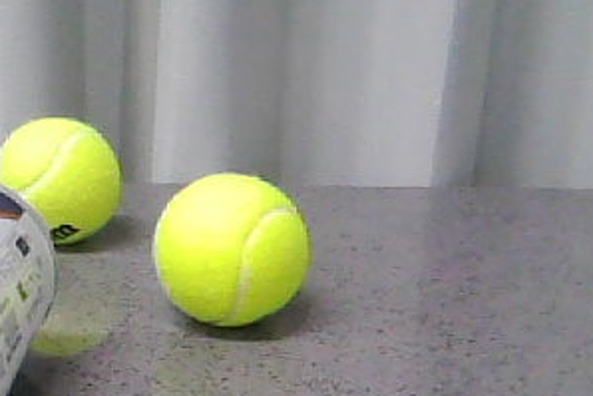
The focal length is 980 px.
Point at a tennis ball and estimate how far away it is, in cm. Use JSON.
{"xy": [233, 239], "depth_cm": 39.9}
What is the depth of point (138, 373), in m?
0.389
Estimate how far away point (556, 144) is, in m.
0.668
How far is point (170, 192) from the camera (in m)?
0.642
